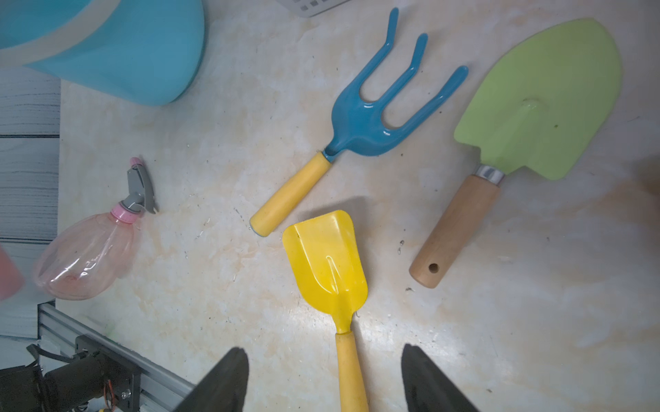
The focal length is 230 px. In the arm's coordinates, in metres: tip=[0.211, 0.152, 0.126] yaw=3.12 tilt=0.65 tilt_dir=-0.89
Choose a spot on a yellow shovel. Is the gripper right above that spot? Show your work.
Yellow shovel: at (319, 241)
Where the gripper would land: (386, 282)
Offset right in the image ≈ -0.056 m
Offset up in the image ≈ 0.033 m
Image right, in the arm's axes = (cos(yaw), sin(yaw)) = (cos(3.12), sin(3.12)) = (-1.000, 0.022)
Image up, in the arm's axes = (-sin(yaw), cos(yaw)) = (-0.022, -1.000)
Move = offset right × image right + offset up × image up = -0.056 × (-1.000, 0.022) + 0.033 × (-0.022, -1.000) = (0.055, -0.034) m
Goal = tip + move = (0.211, 0.152) + (0.055, -0.034) = (0.266, 0.118) m
Distance to move = √(0.055² + (-0.034)²) = 0.065 m
Lined up (within 0.02 m)? 0.065 ≥ 0.02, so no
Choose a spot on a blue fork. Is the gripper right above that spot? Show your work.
Blue fork: at (363, 135)
Where the gripper would land: (386, 282)
Offset right in the image ≈ -0.018 m
Offset up in the image ≈ 0.119 m
Image right, in the arm's axes = (cos(yaw), sin(yaw)) = (cos(3.12), sin(3.12)) = (-1.000, 0.022)
Image up, in the arm's axes = (-sin(yaw), cos(yaw)) = (-0.022, -1.000)
Move = offset right × image right + offset up × image up = -0.018 × (-1.000, 0.022) + 0.119 × (-0.022, -1.000) = (0.015, -0.119) m
Goal = tip + move = (0.211, 0.152) + (0.015, -0.119) = (0.226, 0.033) m
Distance to move = √(0.015² + (-0.119)²) = 0.120 m
Lined up (within 0.02 m)? 0.120 ≥ 0.02, so no
